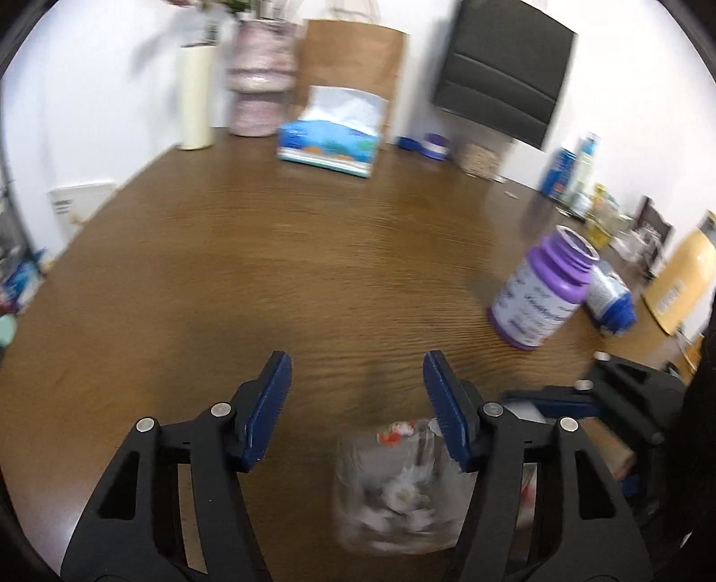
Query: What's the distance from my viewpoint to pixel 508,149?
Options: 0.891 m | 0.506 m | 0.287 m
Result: 0.506 m
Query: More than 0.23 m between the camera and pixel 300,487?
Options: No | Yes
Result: No
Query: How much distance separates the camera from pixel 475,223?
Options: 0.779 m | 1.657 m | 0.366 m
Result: 0.366 m
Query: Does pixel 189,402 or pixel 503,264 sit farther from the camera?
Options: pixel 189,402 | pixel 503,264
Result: pixel 503,264
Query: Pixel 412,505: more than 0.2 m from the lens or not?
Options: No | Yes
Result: No
